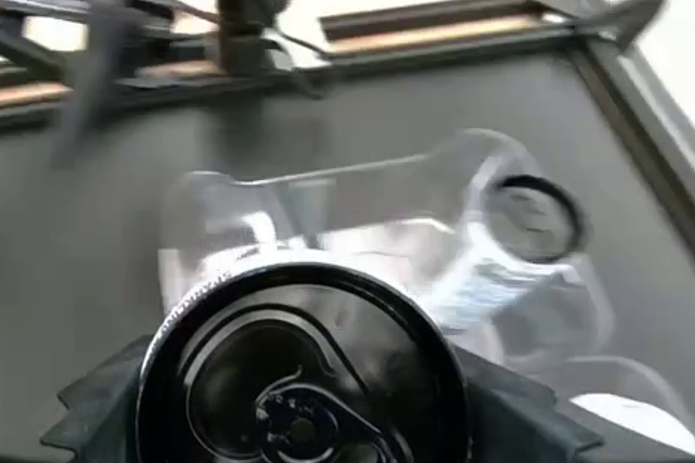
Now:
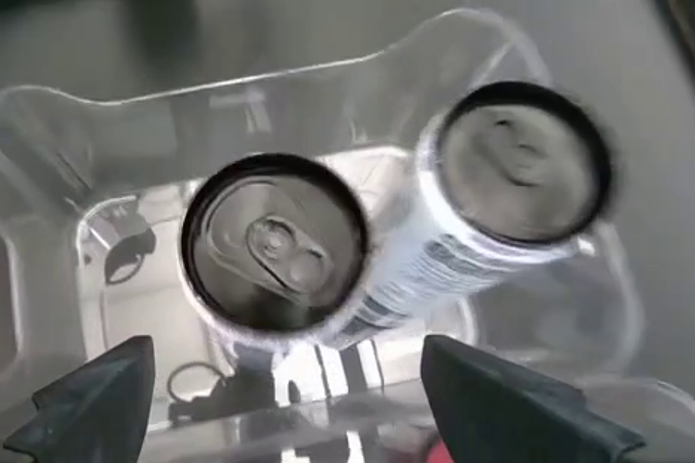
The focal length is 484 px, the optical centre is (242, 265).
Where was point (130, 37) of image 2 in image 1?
[233, 137]
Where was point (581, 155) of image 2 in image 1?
[564, 215]
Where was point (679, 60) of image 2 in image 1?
[629, 162]
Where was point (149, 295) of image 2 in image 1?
hidden
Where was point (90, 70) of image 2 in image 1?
[204, 159]
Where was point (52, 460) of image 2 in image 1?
on the gripper
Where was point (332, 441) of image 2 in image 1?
hidden
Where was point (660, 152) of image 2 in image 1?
[623, 226]
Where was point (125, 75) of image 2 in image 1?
[231, 163]
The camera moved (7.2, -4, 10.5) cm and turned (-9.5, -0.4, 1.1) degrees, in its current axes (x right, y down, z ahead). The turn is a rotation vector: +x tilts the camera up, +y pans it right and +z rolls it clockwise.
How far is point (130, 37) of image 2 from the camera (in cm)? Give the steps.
In image 1: (233, 137)
Lens distortion: small
With the camera's turn undone = (233, 137) rotated by (9.5, 0.4, -1.1) degrees = (233, 47)
Disparity in x = 233 - 130 = 103 px
Pixels from centre = 233 - 242 = -9 px
Depth = (focal length * move right - pixels from centre * move ahead) / disparity = (484 * 7.2 - (-9) * 10.5) / 103 = (3484.8 - (-94.5)) / 103 = 3579.3 / 103 = 34.8 cm
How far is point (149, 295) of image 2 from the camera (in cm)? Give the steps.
In image 1: hidden, so can't triangulate
Estimated depth ~ 29.7 cm
